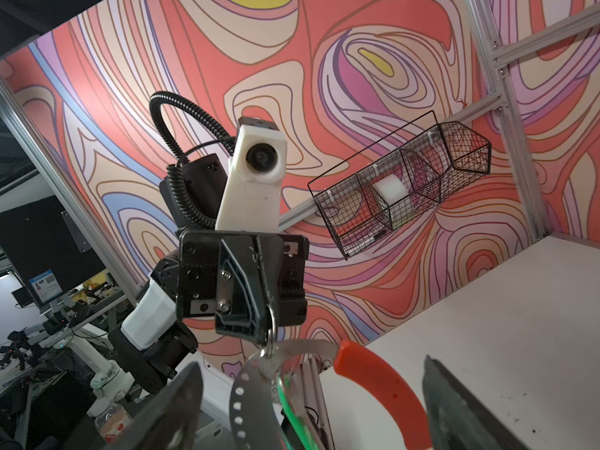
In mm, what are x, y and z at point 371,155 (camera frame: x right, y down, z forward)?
(183, -166, 689)

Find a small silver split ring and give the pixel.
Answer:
(271, 334)

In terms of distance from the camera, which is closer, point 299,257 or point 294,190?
point 299,257

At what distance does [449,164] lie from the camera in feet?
2.300

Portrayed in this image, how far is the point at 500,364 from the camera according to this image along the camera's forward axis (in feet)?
1.651

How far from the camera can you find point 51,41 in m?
0.595

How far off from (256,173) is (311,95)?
1.759 ft

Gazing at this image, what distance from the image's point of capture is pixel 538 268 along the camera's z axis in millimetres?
645

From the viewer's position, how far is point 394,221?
1.876ft

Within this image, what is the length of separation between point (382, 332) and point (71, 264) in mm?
875

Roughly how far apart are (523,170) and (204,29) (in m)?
0.866

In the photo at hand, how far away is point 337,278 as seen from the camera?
758 millimetres

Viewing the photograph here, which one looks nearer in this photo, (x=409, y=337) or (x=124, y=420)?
(x=409, y=337)

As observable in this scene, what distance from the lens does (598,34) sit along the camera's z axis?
1.574ft

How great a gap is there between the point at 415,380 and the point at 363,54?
0.698 meters

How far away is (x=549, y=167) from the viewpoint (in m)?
0.675

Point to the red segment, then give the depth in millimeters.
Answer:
[381, 399], 134 millimeters

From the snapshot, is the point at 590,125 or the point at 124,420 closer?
the point at 590,125

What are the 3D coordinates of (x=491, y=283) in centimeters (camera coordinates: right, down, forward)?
(48.8, 14.0, 68.1)
